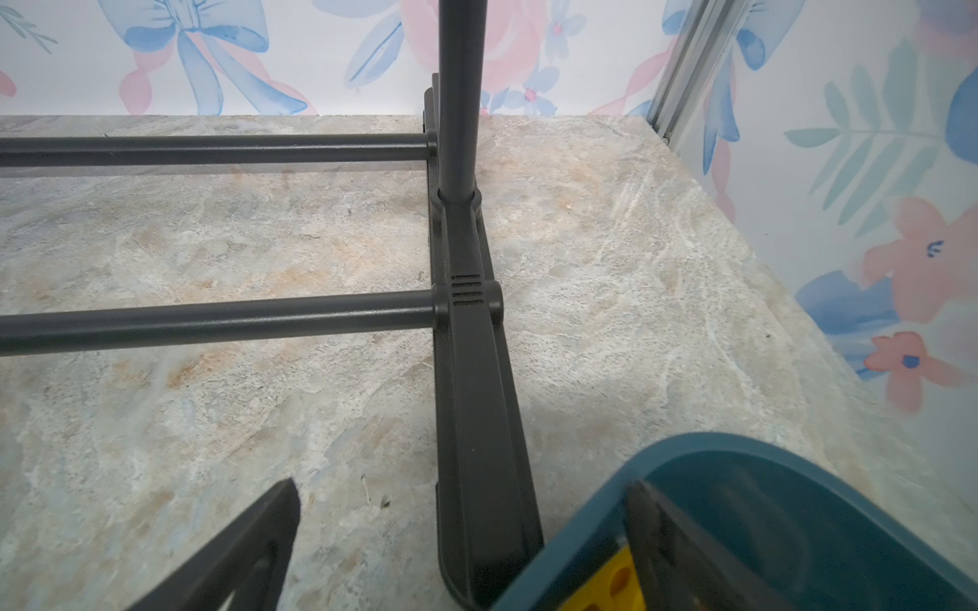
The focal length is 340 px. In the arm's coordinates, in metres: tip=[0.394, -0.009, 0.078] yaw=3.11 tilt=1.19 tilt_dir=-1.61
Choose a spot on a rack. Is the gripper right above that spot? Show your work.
Rack: at (490, 535)
Spot straight below the gripper: (467, 519)
Offset right in the picture ≈ 0.007 m
Offset up in the picture ≈ -0.004 m
Picture right, in the arm's axes = (cos(yaw), sin(yaw)) = (cos(3.11), sin(3.11)) = (-1.000, 0.032)
Picture up, in the arm's axes = (-sin(yaw), cos(yaw)) = (-0.032, -1.000)
Move = offset right × picture right + offset up × picture up = 0.007 × (-1.000, 0.032) + (-0.004) × (-0.032, -1.000) = (-0.007, 0.004) m
Target = tip + move = (0.394, -0.009) + (-0.007, 0.004) = (0.387, -0.005) m
Length of the move = √((-0.007)² + 0.004²) = 0.008 m
Lined up (within 0.02 m)? 0.008 < 0.02, so yes
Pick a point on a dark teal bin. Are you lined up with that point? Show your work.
Dark teal bin: at (799, 527)
Spot straight below the gripper: (467, 519)
Offset right in the picture ≈ 0.103 m
Offset up in the picture ≈ -0.002 m
Picture right, in the arm's axes = (cos(yaw), sin(yaw)) = (cos(3.11), sin(3.11)) = (-1.000, 0.032)
Picture up, in the arm's axes = (-sin(yaw), cos(yaw)) = (-0.032, -1.000)
Move = offset right × picture right + offset up × picture up = 0.103 × (-1.000, 0.032) + (-0.002) × (-0.032, -1.000) = (-0.103, 0.005) m
Target = tip + move = (0.394, -0.009) + (-0.103, 0.005) = (0.291, -0.004) m
Length of the move = √((-0.103)² + 0.005²) = 0.103 m
Lined up (within 0.02 m)? 0.103 ≥ 0.02, so no
